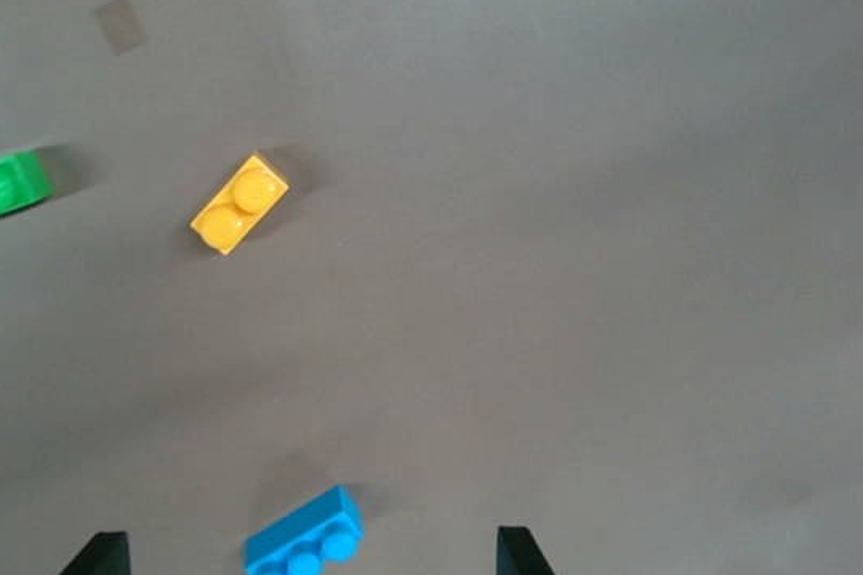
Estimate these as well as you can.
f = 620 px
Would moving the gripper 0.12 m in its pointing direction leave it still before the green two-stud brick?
yes

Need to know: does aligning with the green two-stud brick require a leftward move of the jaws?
yes

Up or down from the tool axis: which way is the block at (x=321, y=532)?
down

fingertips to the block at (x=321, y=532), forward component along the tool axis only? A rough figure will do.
approx. 0.32 m

